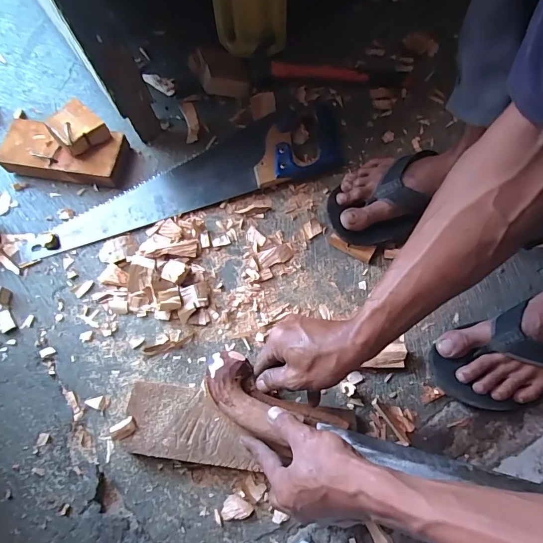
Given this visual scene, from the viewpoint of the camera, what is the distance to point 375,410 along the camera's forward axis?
1.617 ft

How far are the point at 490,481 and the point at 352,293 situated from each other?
26.0cm

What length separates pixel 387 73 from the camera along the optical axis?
64.3 cm

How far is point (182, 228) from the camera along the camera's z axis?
57.2 centimetres

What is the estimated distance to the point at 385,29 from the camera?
2.446 feet

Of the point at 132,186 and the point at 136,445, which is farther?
the point at 132,186

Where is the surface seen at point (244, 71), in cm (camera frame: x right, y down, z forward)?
(-4.2, -30.9, 62.4)

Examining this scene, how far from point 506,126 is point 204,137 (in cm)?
43.1

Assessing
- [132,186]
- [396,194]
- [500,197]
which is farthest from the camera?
[132,186]

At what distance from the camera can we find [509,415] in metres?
0.478

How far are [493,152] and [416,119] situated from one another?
0.341m

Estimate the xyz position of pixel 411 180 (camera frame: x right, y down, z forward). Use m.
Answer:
(0.182, -0.118, 0.518)

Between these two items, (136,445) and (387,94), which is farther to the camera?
(387,94)

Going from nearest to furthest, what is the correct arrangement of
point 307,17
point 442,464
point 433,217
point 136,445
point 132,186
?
1. point 433,217
2. point 442,464
3. point 136,445
4. point 132,186
5. point 307,17

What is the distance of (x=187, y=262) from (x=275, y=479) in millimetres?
305

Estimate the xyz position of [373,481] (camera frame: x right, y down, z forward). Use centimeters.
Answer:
(8.1, 16.7, 31.0)

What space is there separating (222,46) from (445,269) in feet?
1.759

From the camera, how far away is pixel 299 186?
59.3cm

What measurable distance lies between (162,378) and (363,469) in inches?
11.34

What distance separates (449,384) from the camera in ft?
1.584

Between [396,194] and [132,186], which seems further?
[132,186]

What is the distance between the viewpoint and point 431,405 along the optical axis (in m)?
0.491

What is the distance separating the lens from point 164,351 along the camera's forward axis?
19.97 inches
